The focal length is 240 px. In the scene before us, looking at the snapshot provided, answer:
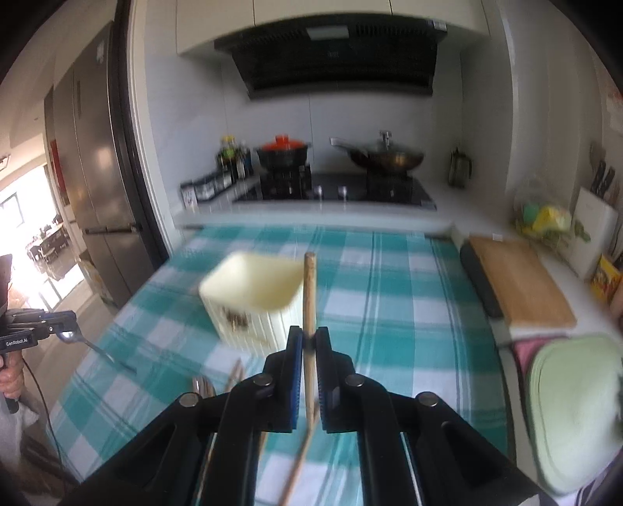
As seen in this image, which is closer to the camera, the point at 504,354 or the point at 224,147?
the point at 504,354

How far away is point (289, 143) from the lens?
87.7 centimetres

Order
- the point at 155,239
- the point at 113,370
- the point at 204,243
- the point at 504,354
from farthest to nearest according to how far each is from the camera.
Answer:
the point at 155,239 → the point at 204,243 → the point at 113,370 → the point at 504,354

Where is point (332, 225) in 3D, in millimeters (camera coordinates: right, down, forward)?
(78, -137, 736)

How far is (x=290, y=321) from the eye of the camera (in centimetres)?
32.9

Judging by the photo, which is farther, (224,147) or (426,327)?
(224,147)

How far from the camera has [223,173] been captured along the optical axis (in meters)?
1.026

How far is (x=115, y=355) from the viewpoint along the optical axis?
0.377m

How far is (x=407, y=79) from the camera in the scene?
73.1cm

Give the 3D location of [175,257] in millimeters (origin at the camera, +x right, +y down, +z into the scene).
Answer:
(-425, -38, 690)

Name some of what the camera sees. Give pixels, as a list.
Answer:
- dark-handled metal spoon (97, 350)
- thin wooden chopstick (309, 295)

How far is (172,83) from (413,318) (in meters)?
1.184

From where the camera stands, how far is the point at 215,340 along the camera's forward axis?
424 mm

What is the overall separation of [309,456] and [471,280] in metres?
0.501

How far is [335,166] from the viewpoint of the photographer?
1.160 metres

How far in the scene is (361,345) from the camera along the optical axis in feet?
1.294

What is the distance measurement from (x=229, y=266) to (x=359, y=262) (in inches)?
12.77

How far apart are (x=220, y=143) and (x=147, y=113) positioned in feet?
1.776
